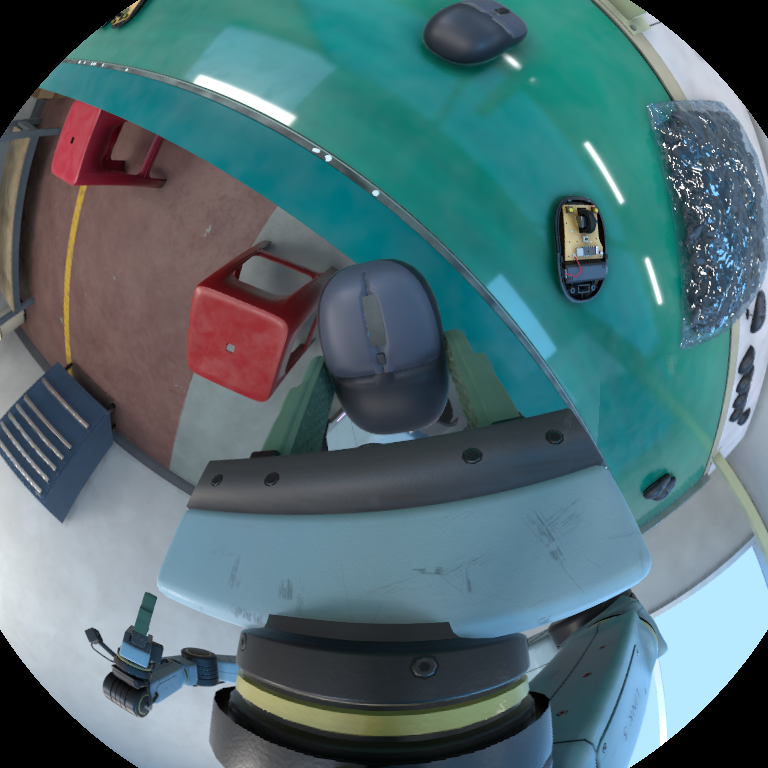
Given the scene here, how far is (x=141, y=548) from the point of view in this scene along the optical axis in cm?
117.5

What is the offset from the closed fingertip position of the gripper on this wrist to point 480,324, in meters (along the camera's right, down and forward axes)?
(0.091, -0.043, 0.097)

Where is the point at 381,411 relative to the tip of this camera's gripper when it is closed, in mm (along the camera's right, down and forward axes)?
(-3, 28, -13)

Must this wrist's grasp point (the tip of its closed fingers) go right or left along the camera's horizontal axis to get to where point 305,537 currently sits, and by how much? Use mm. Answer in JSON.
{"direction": "left", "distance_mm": 18}

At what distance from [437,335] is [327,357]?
54mm

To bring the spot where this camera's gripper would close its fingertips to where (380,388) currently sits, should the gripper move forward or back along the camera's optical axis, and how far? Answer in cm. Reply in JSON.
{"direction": "back", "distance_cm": 2.1}

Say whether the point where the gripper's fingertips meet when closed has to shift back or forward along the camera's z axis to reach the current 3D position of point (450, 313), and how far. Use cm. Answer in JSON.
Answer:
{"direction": "forward", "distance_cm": 9.2}

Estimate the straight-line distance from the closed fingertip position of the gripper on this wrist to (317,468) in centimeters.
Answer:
9.6

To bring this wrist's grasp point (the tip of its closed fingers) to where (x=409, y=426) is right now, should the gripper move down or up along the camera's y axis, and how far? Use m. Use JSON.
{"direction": "down", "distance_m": 0.038}

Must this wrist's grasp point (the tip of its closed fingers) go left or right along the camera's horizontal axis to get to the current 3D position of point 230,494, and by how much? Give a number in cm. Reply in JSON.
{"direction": "left", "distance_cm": 4.4}

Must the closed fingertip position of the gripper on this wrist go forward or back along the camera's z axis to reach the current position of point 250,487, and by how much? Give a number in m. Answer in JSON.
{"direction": "back", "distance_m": 0.088}

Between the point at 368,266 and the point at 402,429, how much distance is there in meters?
0.09

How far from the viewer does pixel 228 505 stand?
5.9 centimetres

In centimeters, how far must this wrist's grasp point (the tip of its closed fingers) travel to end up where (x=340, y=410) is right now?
97.5

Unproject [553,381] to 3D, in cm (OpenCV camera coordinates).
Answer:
(20.2, -0.3, 28.6)

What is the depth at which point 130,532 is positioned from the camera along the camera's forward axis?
1.18 m

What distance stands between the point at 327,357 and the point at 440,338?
5.5cm

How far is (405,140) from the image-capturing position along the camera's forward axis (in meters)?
0.16

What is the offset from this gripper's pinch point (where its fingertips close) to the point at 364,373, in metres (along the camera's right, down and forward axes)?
(-0.011, 0.010, -0.024)

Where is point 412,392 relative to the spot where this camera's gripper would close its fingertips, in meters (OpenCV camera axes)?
(0.012, 0.019, -0.020)
